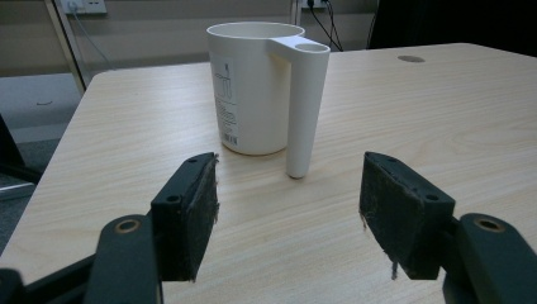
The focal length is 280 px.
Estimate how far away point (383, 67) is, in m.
0.47
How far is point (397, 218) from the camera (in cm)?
7.9
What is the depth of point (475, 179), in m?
0.22
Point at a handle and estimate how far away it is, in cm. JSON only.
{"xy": [300, 51], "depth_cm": 15.8}
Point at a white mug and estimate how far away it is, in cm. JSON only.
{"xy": [269, 63], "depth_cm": 19.2}
